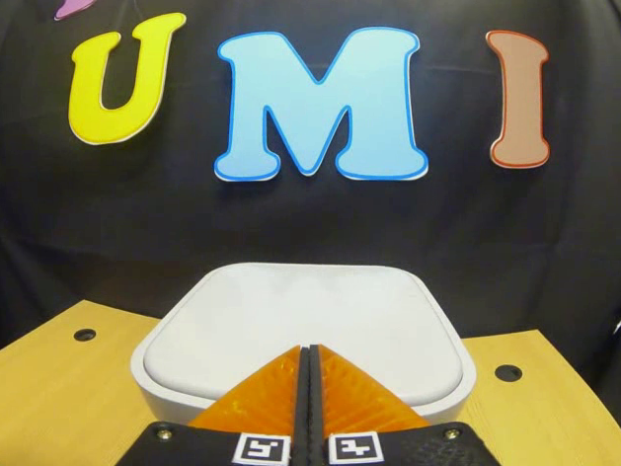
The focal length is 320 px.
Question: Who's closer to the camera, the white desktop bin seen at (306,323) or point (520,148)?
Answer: The white desktop bin seen at (306,323).

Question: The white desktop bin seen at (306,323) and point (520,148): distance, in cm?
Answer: Roughly 51.5 centimeters.

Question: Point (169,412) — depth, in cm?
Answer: Roughly 12.6 centimeters.

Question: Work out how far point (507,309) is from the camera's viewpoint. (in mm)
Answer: Roughly 565 millimeters.

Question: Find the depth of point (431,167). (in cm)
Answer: Roughly 48.1 centimeters.

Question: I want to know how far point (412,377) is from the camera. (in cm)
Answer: Roughly 14.7 centimeters.

